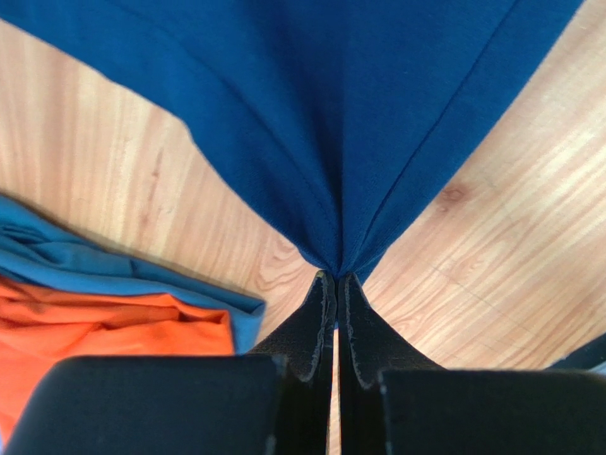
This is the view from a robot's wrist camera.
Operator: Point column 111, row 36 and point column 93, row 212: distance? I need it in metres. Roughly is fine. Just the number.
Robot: 0.12
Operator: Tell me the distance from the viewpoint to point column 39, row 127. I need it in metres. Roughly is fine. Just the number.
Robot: 0.24
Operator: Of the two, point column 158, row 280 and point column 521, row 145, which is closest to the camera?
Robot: point column 521, row 145
